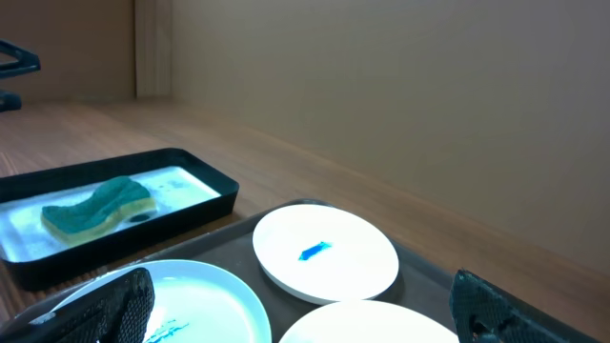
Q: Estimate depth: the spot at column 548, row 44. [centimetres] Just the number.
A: 46.1
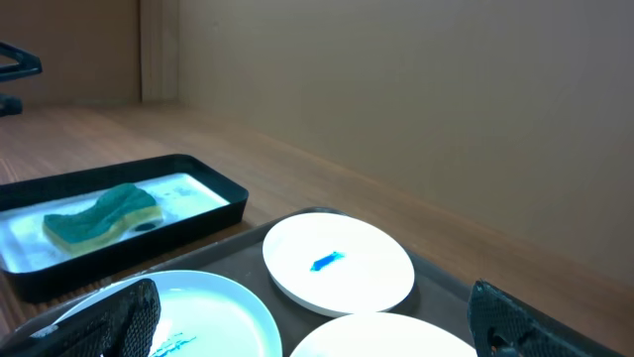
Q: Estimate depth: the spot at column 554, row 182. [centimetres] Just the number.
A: 51.1
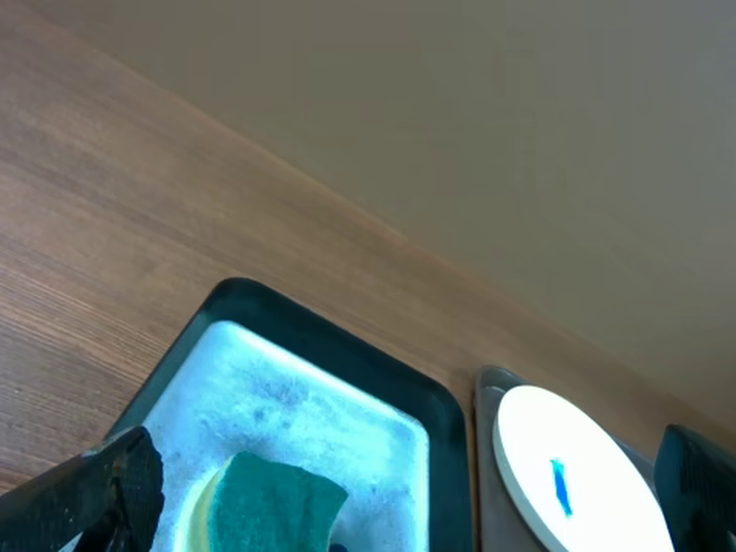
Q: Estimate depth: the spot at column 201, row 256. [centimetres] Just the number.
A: 38.5
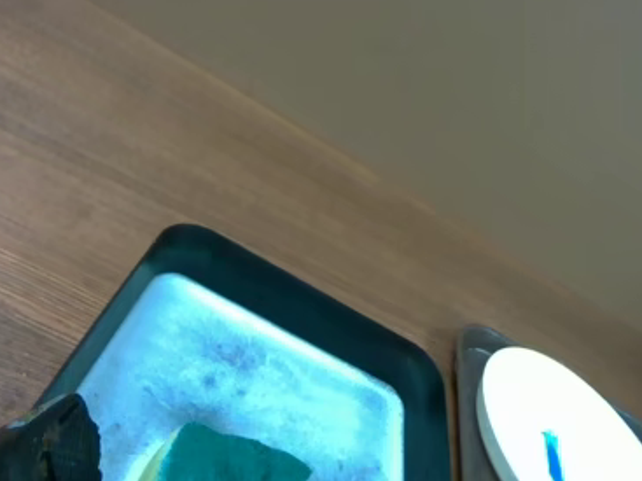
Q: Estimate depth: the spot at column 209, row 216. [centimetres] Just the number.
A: 41.1
